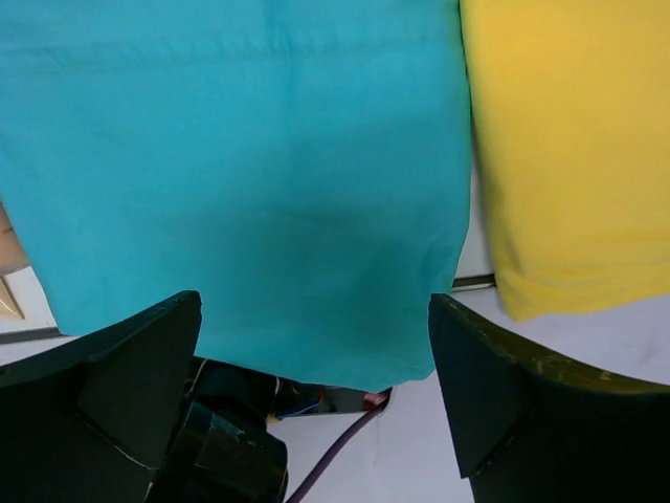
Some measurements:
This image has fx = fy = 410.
[request] Checking: how far is the point at (488, 234) from my camera right now in centimetres?
[reply] Depth: 27.4 centimeters.
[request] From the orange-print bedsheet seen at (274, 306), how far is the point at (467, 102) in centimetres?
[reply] I'd need a view that shows the orange-print bedsheet, and this one doesn't.
